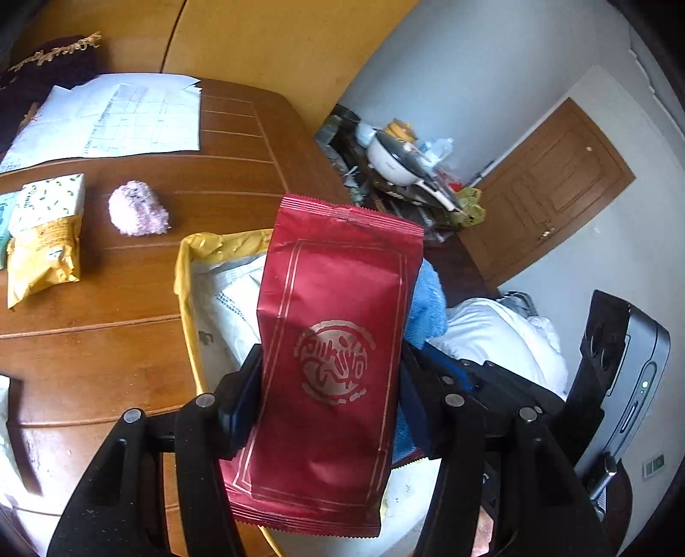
Seen from the camera, the point at column 318, row 103 lies at a depth of 56.5 cm.
The extra depth of the wooden table at column 128, row 325 over the point at column 315, row 479 is 6.0 cm.
Looking through the camera, the fluffy pink pompom at column 138, row 209 is about 15.9 cm away.
A straight line from the point at column 256, row 387 to the glossy red foil pouch at column 338, row 343 would be 3.9 cm long.
The straight-line distance between the point at column 318, row 103 and the fluffy pink pompom at column 138, row 209 is 58.1 cm.
Between the glossy red foil pouch at column 338, row 343 and the open yellow plastic bag at column 188, row 274, the more distant from the lens is the open yellow plastic bag.
From the viewpoint of this photo, the point at column 456, row 238 is 257.0 cm away.
The camera depth at the point at column 342, row 412 is 9.8 cm.
